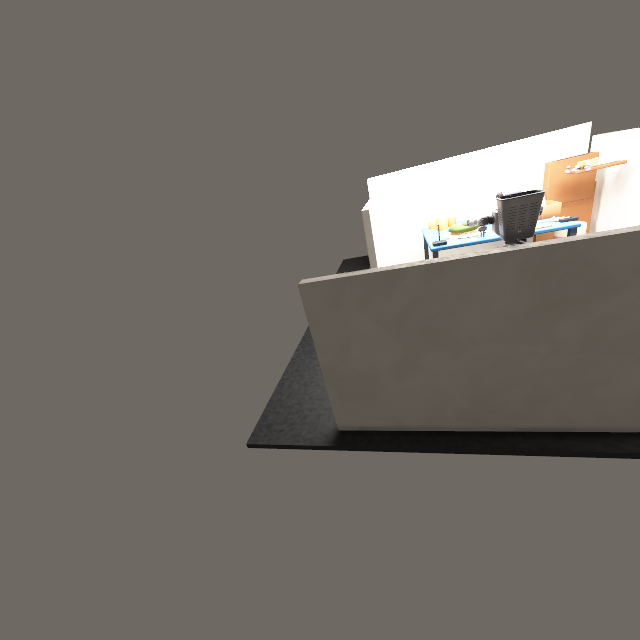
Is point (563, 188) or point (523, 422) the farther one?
point (563, 188)

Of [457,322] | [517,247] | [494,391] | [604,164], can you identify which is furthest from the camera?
[604,164]

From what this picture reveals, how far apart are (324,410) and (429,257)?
4285mm

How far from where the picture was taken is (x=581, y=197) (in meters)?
4.368

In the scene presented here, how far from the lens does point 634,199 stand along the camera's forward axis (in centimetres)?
375.1

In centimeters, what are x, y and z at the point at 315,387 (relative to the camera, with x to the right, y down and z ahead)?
(-4.7, 69.8, 294.5)

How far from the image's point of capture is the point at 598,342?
62.45 inches

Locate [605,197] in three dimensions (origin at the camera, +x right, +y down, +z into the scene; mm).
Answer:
(4275, -1834, 4263)

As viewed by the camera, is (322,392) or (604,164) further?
(604,164)

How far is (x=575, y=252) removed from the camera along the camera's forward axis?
1.412 meters

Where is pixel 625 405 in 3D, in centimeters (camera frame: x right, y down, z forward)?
(184.6, 51.7, 172.0)

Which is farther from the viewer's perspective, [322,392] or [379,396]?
[322,392]

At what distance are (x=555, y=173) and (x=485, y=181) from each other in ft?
3.106

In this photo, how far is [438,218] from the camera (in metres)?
4.650

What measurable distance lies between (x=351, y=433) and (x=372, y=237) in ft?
7.753

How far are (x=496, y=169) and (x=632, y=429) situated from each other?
4531mm

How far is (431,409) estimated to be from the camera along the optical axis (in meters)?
2.051

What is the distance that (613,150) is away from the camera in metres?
4.009

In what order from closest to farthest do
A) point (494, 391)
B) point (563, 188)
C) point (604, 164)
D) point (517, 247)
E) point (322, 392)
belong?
point (517, 247)
point (494, 391)
point (322, 392)
point (604, 164)
point (563, 188)

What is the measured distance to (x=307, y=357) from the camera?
11.518ft

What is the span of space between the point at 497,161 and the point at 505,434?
471.8cm

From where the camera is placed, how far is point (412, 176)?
5111mm

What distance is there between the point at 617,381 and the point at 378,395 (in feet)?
4.565
